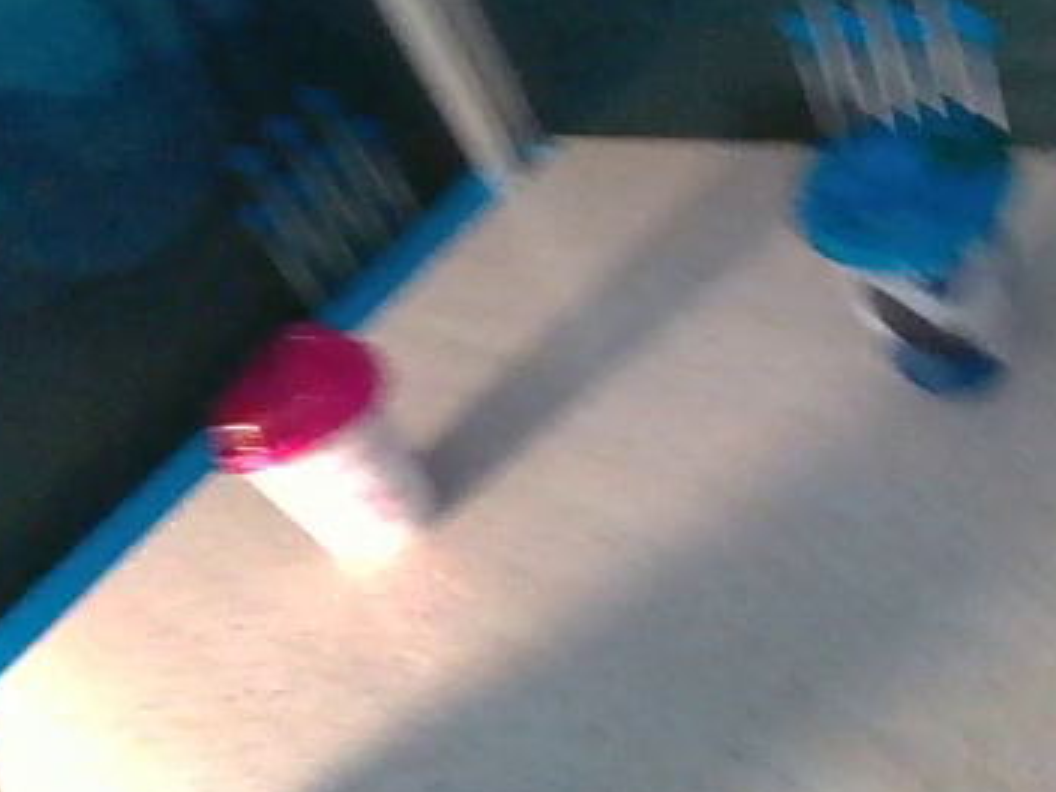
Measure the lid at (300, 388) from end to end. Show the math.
True size ≈ 9.2 cm
Endpoints: (215, 445), (365, 345)
Size in the image = sqrt((365 - 215)^2 + (445 - 345)^2) = 180 px
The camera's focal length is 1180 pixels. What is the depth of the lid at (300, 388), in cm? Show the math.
Distance from the camera = focal length * true size / size in the image = 1180 * 9.2 / 180 = 60.3 cm
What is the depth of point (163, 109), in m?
0.812
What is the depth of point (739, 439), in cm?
58.9
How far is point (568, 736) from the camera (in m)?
0.494
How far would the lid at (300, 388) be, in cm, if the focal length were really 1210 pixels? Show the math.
Distance from the camera = focal length * true size / size in the image = 1210 * 9.2 / 180 = 61.8 cm
